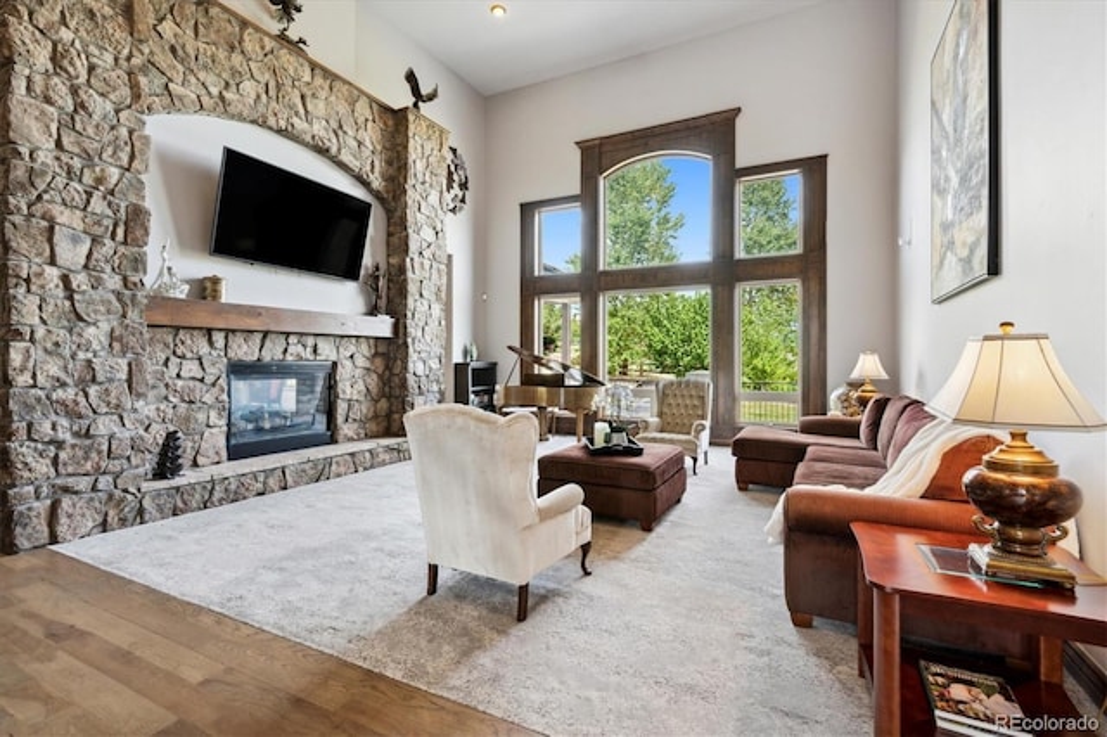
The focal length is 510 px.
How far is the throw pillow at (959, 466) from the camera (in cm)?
200.6
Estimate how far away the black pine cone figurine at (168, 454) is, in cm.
398.2
